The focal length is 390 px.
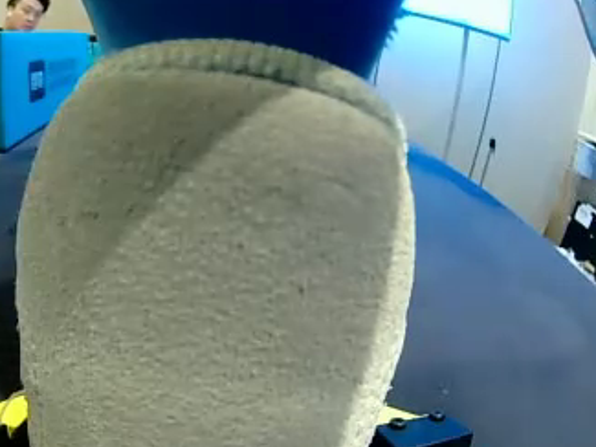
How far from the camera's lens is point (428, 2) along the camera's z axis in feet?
4.744

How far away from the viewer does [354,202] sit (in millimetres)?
52

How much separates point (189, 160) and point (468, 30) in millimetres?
1823

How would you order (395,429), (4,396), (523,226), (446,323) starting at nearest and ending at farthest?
(395,429) → (4,396) → (446,323) → (523,226)

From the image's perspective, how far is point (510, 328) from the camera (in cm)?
22.9

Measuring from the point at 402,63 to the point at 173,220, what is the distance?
7.738 ft

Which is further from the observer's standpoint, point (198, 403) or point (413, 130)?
point (413, 130)

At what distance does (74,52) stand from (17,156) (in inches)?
11.97

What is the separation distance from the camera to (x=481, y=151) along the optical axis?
2304mm

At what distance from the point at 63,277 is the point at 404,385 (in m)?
0.163

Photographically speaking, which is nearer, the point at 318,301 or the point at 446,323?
the point at 318,301

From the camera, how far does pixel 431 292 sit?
250 millimetres

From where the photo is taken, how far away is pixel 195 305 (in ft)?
0.155

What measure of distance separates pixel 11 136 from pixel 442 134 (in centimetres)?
232.2

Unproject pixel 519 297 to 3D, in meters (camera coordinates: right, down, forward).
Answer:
(0.183, 0.053, 0.272)

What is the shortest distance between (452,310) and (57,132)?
0.243 meters

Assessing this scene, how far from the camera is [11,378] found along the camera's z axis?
11.4 centimetres

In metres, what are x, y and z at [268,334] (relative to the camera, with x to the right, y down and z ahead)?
(-0.004, 0.015, 0.050)

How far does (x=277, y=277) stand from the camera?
49mm

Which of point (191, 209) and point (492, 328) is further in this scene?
point (492, 328)

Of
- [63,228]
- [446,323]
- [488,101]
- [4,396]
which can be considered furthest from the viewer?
[488,101]

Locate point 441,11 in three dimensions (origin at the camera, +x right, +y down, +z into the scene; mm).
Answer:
(682, -901, 1436)

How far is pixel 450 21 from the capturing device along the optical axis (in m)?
1.436
